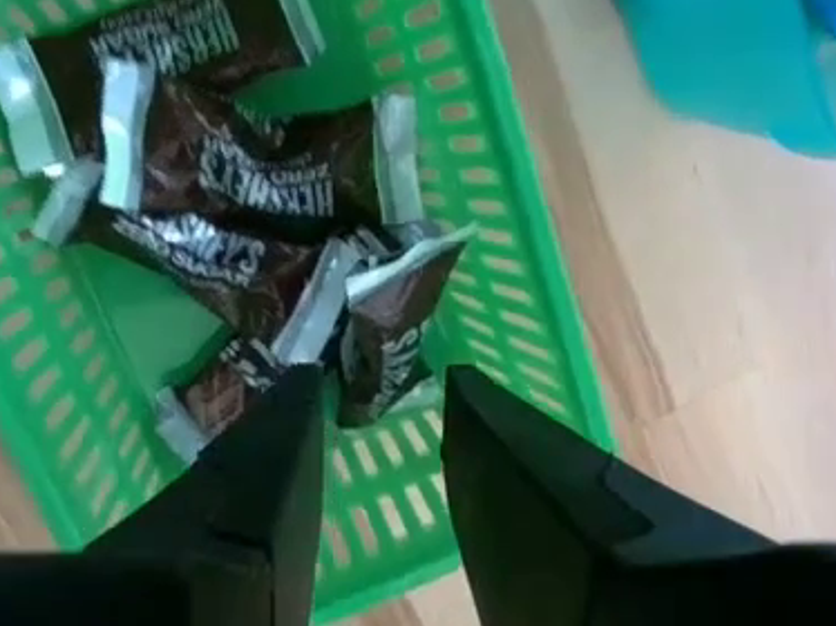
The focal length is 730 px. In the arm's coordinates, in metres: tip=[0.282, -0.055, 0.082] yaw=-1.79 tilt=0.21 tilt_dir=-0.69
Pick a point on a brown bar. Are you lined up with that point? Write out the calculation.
Brown bar: at (390, 320)
Where the gripper would land: (354, 317)
Error right in the picture ≈ 0.007 m
Error up in the picture ≈ 0.000 m
Picture right, in the arm's axes = (cos(yaw), sin(yaw)) = (cos(-1.79), sin(-1.79)) = (-0.217, -0.976)
Picture up, in the arm's axes = (-sin(yaw), cos(yaw)) = (0.976, -0.217)
Move = error right * picture right + error up * picture up = 0.007 * (-0.217, -0.976) + 0.000 * (0.976, -0.217) = (-0.002, -0.007) m
Goal = tip + move = (0.282, -0.055) + (-0.002, -0.007) = (0.280, -0.062) m
Length of the move = sqrt((-0.002)^2 + (-0.007)^2) = 0.007 m
Lined up (within 0.02 m)? 0.007 < 0.02, so yes
